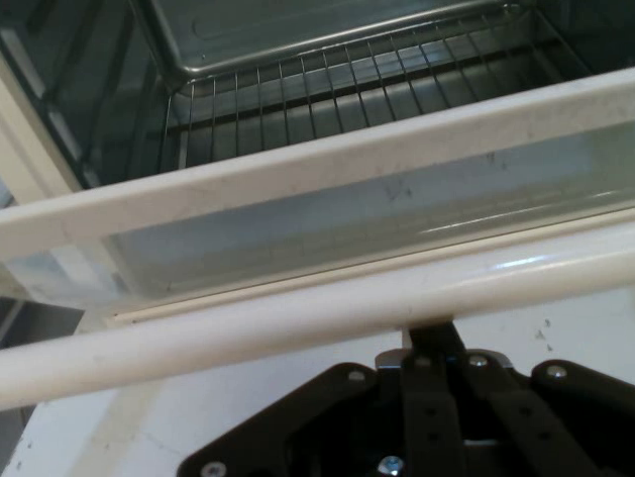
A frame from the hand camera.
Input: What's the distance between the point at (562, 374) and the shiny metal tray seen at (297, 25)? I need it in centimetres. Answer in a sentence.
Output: Going straight from the point at (562, 374) to the shiny metal tray seen at (297, 25) covers 55.5 centimetres.
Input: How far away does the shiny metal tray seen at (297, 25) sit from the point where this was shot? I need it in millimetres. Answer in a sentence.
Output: The range from the camera to the shiny metal tray seen at (297, 25) is 626 millimetres.
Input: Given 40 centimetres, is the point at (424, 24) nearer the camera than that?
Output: no
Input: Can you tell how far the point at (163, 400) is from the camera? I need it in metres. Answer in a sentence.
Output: The z-distance from the camera to the point at (163, 400) is 0.439 metres.
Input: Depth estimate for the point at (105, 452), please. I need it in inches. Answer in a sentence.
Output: From the viewpoint of this photo, the point at (105, 452) is 16.4 inches away.
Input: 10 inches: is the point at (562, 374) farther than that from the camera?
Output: no
